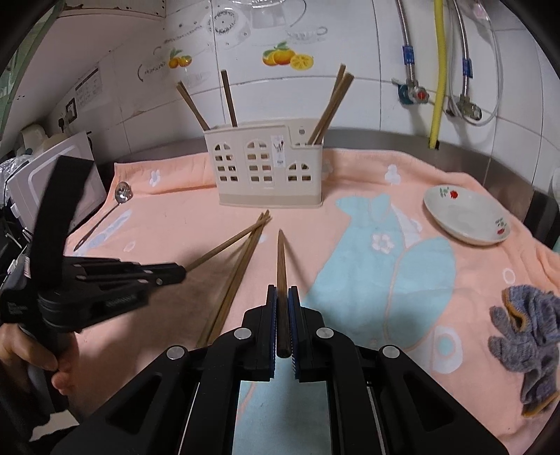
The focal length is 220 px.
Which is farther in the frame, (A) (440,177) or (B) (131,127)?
(B) (131,127)

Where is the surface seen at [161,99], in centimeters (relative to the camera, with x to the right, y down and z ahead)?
(-28.8, -33.8, 38.7)

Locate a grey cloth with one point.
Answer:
[528,332]

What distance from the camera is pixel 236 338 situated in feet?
0.237

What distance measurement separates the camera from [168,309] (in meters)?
0.211

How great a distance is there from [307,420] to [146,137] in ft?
2.148

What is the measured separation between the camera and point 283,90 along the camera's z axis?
1.165ft

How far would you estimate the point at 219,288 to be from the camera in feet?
0.762

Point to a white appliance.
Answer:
(49, 182)

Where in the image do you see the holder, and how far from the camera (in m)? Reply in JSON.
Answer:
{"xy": [267, 168], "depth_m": 0.326}

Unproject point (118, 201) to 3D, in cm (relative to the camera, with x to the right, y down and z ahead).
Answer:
(-45.4, -10.4, 48.1)

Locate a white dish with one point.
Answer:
[465,213]

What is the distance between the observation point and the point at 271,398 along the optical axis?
0.447 ft

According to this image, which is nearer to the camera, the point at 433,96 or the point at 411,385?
the point at 411,385

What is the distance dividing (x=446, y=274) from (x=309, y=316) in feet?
0.751

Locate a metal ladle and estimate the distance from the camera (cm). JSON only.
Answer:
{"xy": [120, 195], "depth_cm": 47.6}

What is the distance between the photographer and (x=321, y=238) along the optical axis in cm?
29.1

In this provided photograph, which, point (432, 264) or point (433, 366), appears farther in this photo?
point (432, 264)

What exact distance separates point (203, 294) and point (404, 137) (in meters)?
0.444

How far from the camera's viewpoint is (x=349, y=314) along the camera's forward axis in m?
0.194

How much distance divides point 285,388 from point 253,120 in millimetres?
456

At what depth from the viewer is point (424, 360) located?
0.454ft
